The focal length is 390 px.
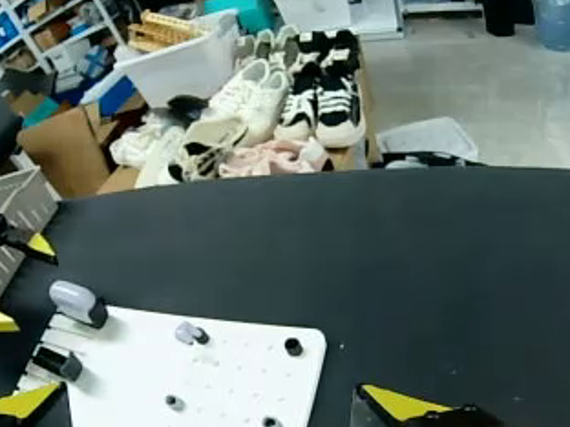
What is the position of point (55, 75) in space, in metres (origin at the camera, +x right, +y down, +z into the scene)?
(-2.253, -1.484, 3.253)

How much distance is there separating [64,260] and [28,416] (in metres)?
0.449

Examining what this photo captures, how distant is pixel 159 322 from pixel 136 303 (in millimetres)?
51

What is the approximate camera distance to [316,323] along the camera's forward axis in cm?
29.5

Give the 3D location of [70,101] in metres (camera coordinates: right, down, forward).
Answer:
(-1.938, -1.101, 3.080)

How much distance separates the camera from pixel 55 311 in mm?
382

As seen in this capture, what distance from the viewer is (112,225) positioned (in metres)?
0.472

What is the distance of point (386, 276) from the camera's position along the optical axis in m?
0.311

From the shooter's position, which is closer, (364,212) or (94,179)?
(364,212)

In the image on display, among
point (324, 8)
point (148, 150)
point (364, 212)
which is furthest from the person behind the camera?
point (324, 8)

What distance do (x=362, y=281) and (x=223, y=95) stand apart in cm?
79.9

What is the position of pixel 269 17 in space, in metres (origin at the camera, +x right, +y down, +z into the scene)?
(-0.031, -0.775, 1.383)

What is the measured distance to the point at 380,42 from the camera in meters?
2.524

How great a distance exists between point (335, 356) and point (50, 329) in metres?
0.307

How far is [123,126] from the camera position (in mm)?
1891

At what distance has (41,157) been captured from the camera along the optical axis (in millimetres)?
1505

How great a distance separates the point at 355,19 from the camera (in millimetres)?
1338

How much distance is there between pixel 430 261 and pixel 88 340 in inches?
12.87

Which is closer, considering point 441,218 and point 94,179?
point 441,218

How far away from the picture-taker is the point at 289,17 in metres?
1.271

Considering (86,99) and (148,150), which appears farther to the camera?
(86,99)

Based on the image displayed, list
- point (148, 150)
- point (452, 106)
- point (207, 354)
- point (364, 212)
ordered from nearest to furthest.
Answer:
point (207, 354), point (364, 212), point (148, 150), point (452, 106)

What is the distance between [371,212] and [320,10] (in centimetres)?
113.6
